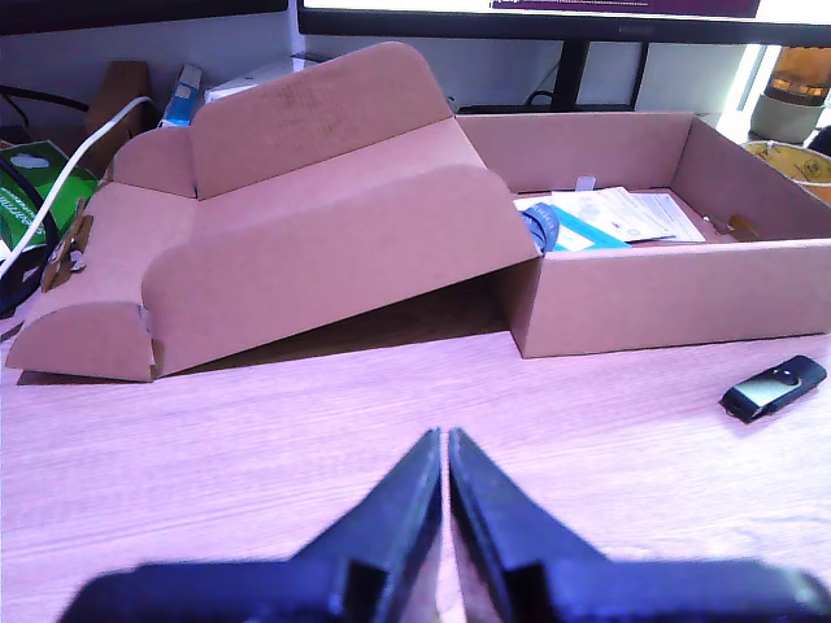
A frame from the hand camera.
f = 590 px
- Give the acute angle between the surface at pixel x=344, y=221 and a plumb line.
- ~11 deg
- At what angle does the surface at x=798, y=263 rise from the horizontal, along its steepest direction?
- ~88 deg
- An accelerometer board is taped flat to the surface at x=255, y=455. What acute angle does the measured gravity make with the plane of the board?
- ~90 deg
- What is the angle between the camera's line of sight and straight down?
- ~52 deg
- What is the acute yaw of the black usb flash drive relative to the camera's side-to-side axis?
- ~30 deg
